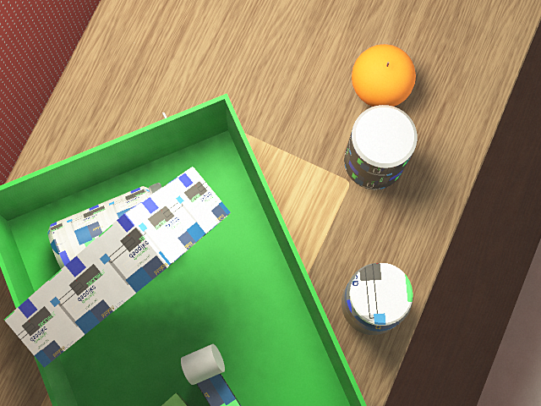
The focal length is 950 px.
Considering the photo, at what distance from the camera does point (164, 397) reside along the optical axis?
1.104m

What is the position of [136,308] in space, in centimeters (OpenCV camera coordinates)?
(-15.9, 12.5, 112.8)

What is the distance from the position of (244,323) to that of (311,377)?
0.330 ft

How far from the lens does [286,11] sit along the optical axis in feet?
4.004

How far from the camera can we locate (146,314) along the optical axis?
3.695 feet

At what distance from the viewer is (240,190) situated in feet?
3.811

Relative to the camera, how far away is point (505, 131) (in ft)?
6.693

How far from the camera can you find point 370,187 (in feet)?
3.784

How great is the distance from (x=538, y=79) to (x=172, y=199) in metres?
1.358

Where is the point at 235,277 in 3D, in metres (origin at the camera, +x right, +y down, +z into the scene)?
(-0.042, 0.090, 1.137)

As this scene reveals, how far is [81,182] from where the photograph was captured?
3.705 ft

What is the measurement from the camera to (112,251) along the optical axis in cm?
87.0

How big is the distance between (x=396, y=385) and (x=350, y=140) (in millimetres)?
951

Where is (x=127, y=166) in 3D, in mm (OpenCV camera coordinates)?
(-173, -44, 1145)

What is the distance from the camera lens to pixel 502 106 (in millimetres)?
1194

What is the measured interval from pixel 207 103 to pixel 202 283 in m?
0.220

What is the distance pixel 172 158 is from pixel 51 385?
12.54 inches

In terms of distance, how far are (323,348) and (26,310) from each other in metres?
0.362
